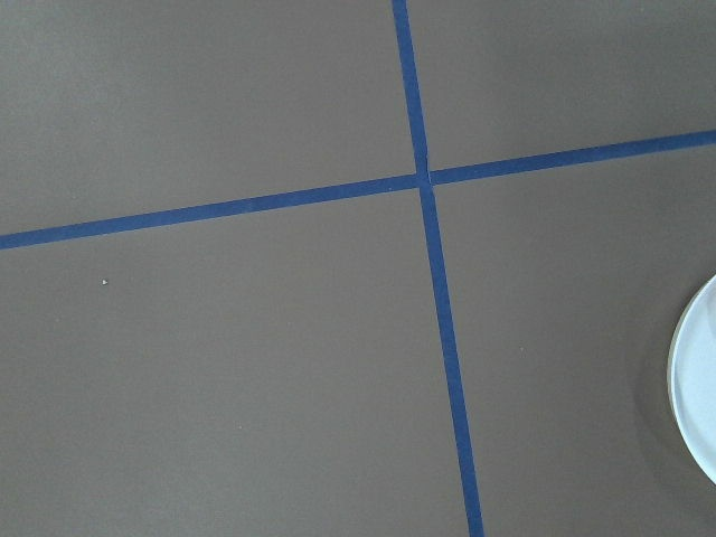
Say the depth of point (35,185). Measure in m. Leave out the unit. -> 0.371
What distance separates point (391,482) from the camera in m? Leave out the unit. -> 0.359
Distance, point (633,429) to point (391,482) in m? Leave out the unit. -> 0.170
What's the distance from my viewpoint to point (633,429) in m? Leave out the unit. -> 0.355
